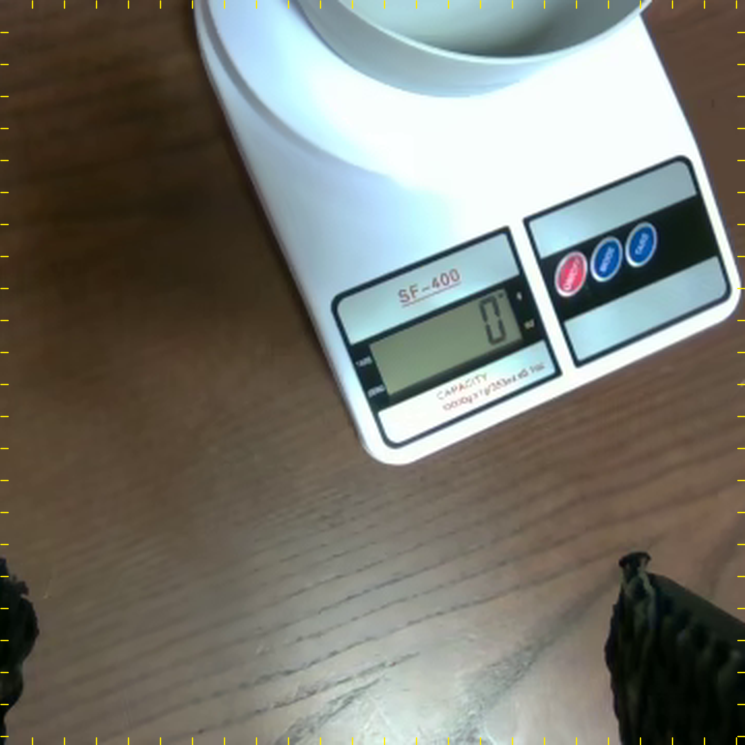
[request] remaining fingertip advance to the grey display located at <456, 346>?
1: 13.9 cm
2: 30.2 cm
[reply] 1: 13.9 cm
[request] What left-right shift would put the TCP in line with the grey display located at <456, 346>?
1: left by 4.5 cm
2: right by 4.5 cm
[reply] 2: right by 4.5 cm
